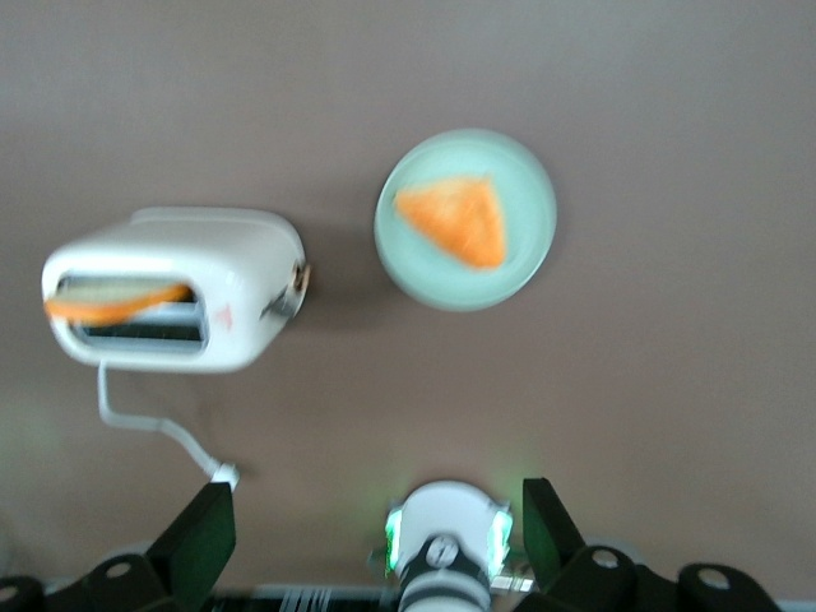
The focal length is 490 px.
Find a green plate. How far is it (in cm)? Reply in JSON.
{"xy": [429, 274], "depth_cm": 59.1}
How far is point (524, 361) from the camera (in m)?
0.639
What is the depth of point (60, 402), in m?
0.739
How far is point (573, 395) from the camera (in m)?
0.653
